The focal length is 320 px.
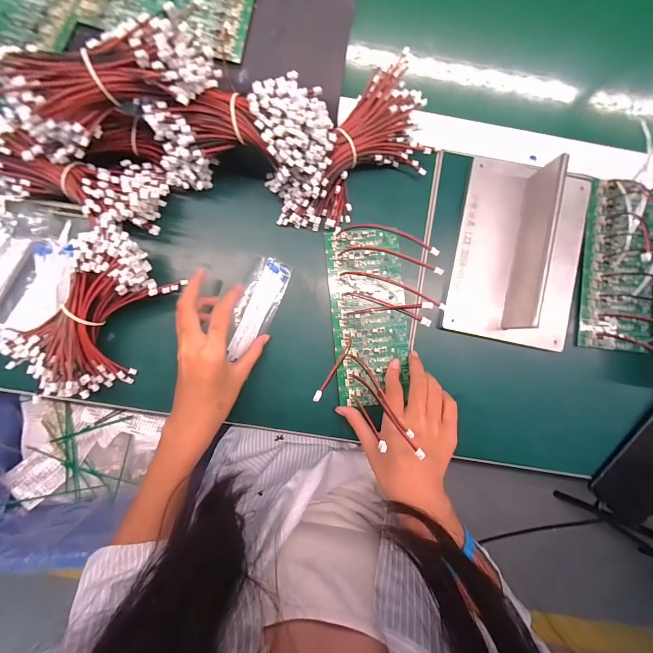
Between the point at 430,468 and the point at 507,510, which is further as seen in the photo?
the point at 507,510

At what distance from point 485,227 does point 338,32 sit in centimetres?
28.6

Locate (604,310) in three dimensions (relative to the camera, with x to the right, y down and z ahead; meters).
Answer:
(0.318, -0.018, 0.368)

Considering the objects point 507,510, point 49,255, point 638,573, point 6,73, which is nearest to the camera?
point 6,73

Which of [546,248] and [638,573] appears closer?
[546,248]

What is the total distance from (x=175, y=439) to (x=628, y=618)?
5.885 ft

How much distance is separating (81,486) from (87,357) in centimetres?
48.0

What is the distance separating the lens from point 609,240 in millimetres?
364

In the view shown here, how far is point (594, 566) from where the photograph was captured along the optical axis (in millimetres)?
1241

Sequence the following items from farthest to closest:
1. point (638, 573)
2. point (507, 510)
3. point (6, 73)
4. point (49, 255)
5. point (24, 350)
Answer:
point (638, 573) > point (507, 510) > point (49, 255) > point (24, 350) > point (6, 73)

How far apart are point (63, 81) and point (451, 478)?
83.5 centimetres

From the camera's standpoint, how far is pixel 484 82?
1.253 feet

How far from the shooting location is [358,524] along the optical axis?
0.373 meters

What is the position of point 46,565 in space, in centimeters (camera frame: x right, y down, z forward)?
(-41.4, 35.4, 47.5)

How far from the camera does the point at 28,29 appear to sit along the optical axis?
323 millimetres

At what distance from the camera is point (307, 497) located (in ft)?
1.012

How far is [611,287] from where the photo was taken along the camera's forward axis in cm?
37.1

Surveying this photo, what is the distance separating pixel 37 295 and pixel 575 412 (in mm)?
653

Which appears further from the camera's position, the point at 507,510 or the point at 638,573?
the point at 638,573

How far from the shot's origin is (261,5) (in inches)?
14.21

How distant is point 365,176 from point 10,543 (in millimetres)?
766

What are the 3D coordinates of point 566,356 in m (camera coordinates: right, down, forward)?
(0.320, 0.040, 0.428)

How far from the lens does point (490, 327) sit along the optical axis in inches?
14.43
